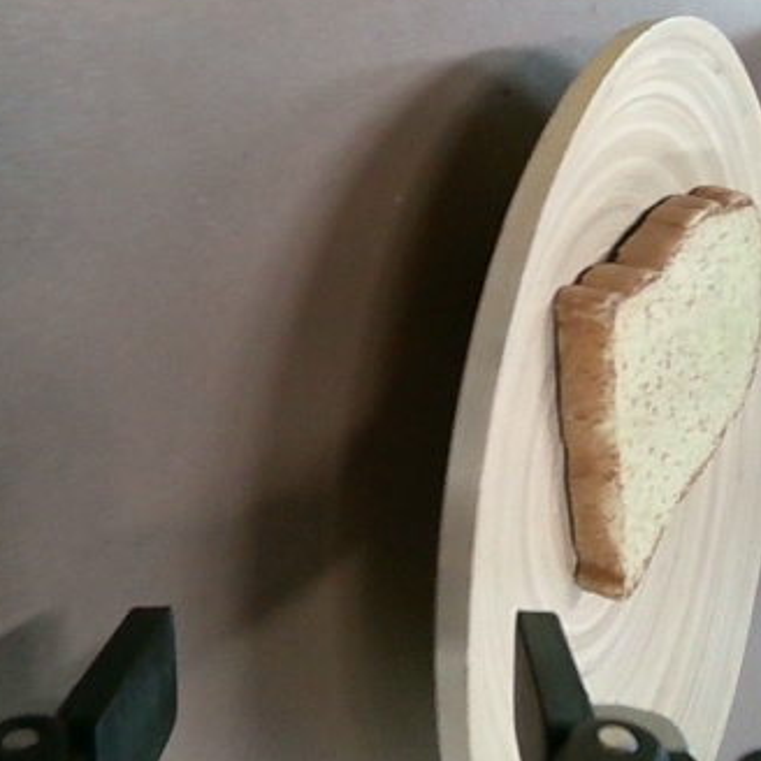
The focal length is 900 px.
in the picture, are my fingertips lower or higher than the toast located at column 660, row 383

lower

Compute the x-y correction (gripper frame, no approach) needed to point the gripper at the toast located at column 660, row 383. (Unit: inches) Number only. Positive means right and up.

[3.6, 1.6]

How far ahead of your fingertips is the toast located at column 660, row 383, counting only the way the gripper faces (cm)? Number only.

11.8

